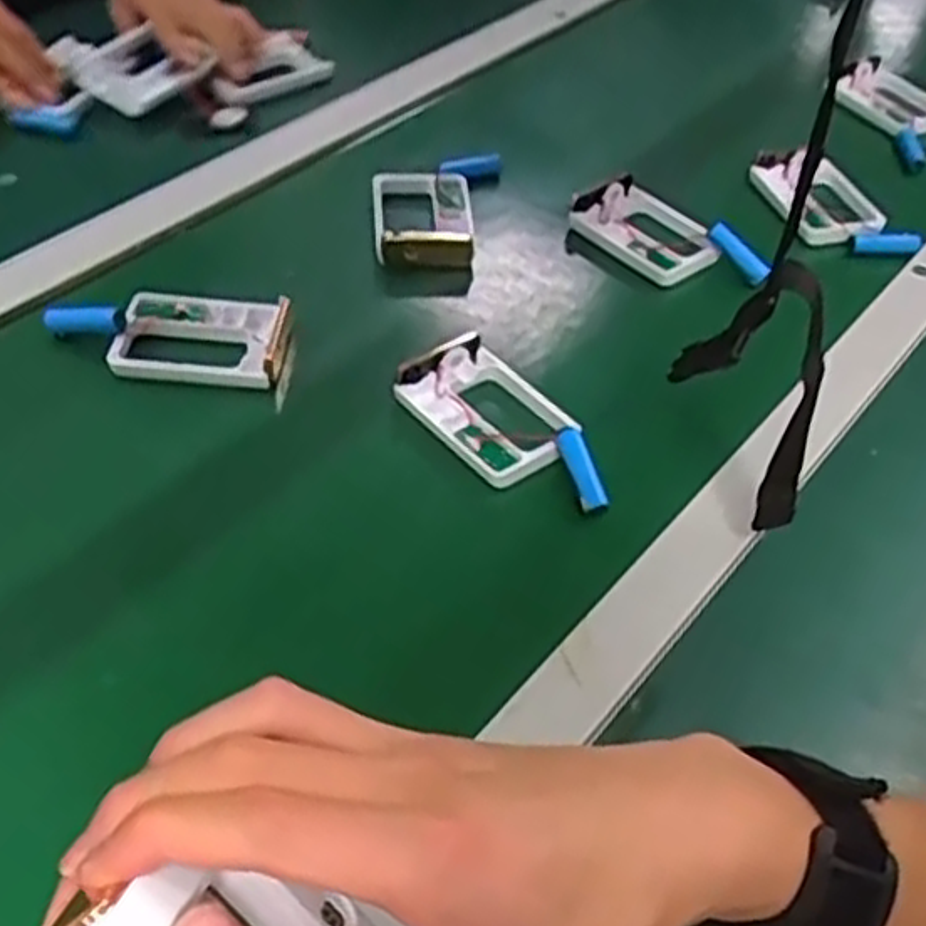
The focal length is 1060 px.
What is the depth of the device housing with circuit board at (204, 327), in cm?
64.3
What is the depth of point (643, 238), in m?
0.741
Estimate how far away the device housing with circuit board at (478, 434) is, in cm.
61.4
